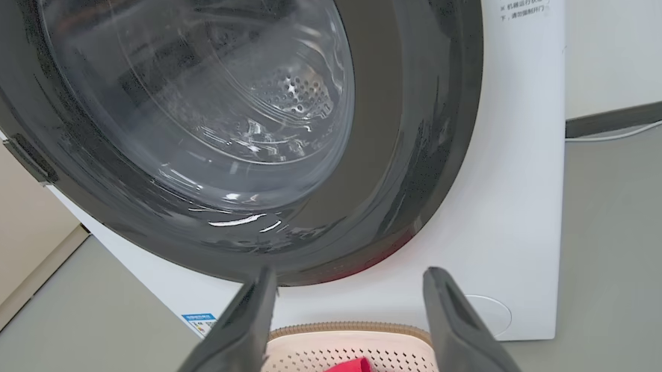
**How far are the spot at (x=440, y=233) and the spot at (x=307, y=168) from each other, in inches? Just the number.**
6.2

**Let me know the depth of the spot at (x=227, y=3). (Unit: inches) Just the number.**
13.0

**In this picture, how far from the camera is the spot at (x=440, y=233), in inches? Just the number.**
15.1

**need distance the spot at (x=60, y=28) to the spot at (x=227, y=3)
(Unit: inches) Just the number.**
6.4

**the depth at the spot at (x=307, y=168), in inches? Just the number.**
14.6

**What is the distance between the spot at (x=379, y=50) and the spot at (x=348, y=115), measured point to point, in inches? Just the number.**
2.5

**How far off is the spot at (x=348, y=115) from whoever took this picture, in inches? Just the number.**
11.9

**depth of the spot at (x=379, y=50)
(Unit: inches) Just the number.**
9.8

